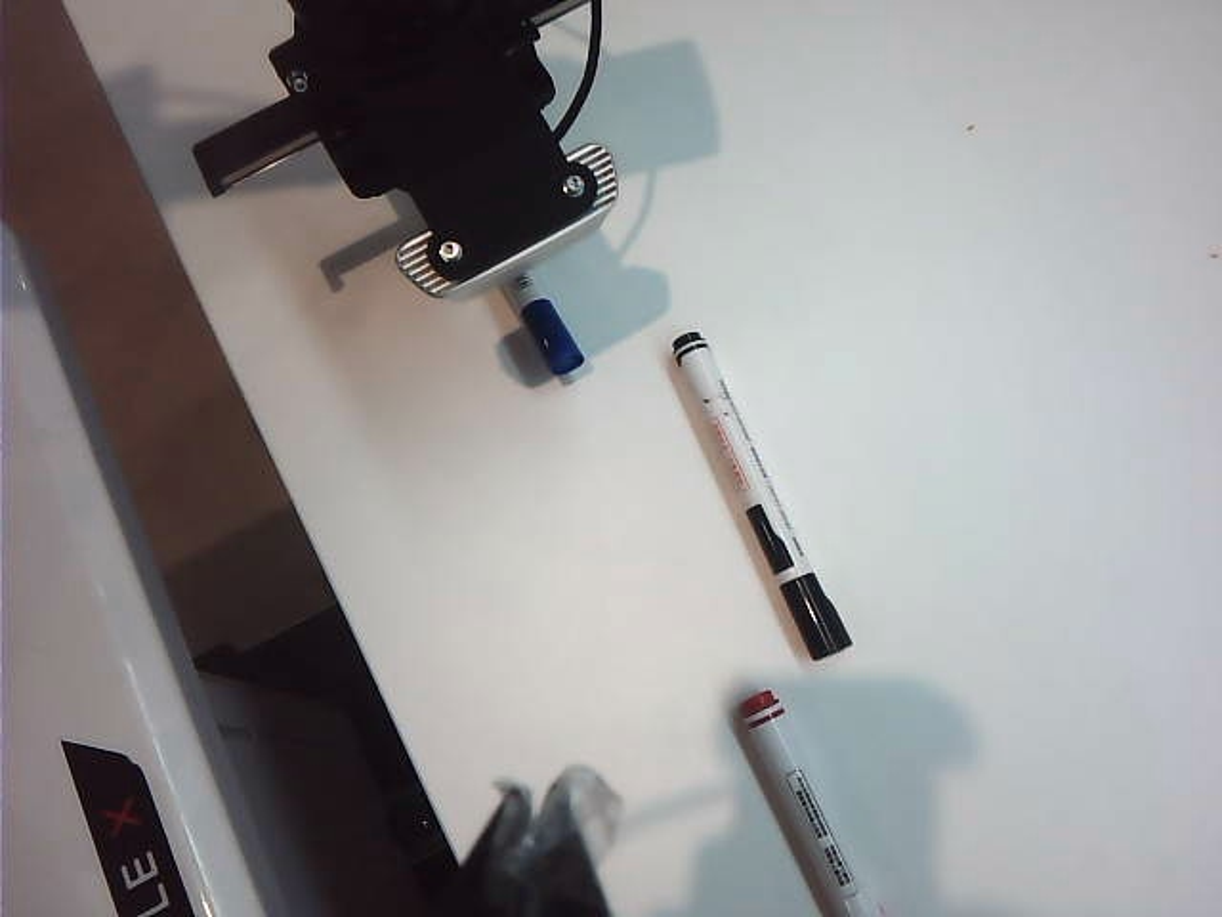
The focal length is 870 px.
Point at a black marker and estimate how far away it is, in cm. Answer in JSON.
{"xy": [816, 619], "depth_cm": 33.8}
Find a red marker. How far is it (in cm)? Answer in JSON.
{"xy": [816, 849], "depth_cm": 31.5}
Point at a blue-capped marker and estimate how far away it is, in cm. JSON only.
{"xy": [537, 310], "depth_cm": 37.5}
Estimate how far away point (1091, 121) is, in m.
0.401
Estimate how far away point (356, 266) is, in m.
0.410
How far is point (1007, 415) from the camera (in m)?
0.366
